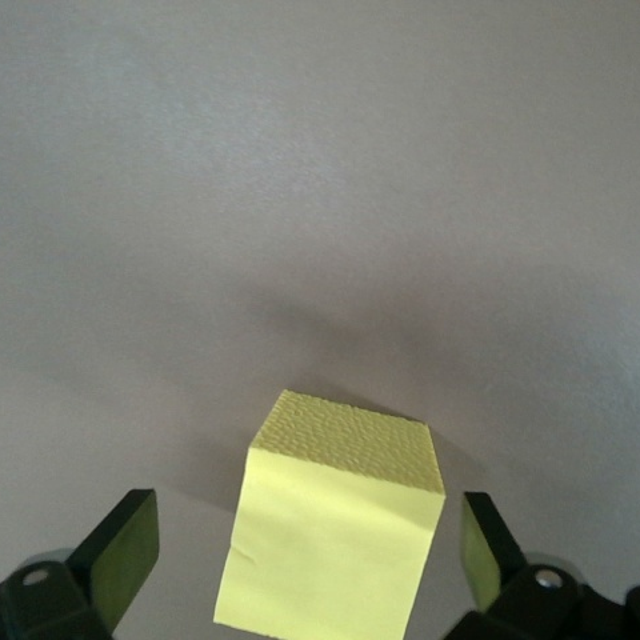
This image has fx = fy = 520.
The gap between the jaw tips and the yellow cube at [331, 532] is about 0.4in.
